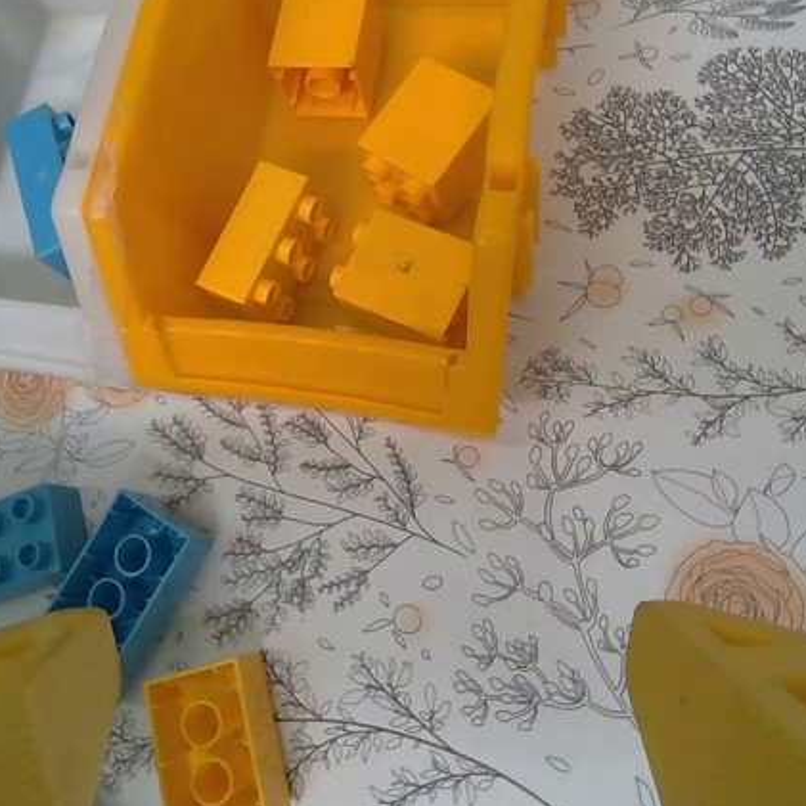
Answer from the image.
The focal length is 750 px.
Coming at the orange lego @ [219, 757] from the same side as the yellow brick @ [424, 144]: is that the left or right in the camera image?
right
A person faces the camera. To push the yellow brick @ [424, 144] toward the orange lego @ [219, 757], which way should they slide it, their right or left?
right
